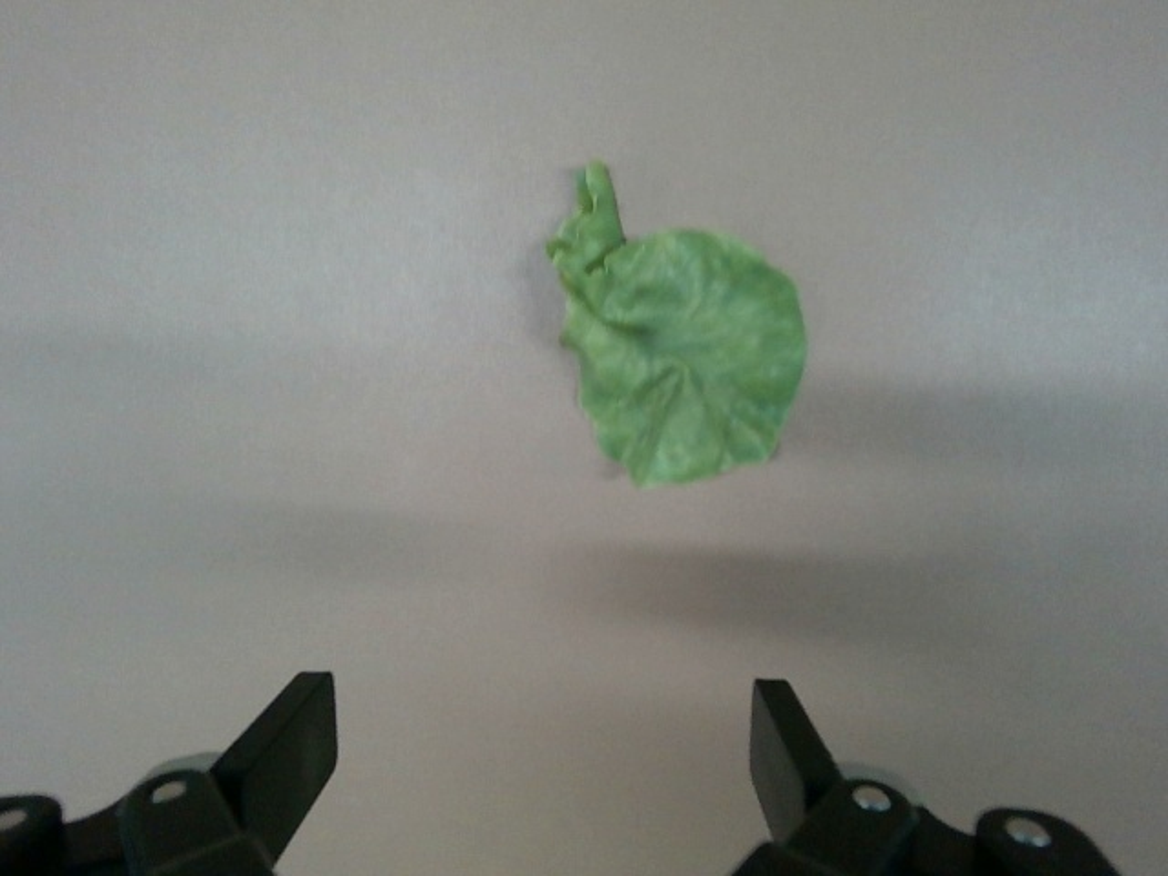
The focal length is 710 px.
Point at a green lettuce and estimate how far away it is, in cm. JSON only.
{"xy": [683, 327], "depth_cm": 29.8}
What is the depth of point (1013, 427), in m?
0.31
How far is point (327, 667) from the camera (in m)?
0.35
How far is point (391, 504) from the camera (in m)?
0.34
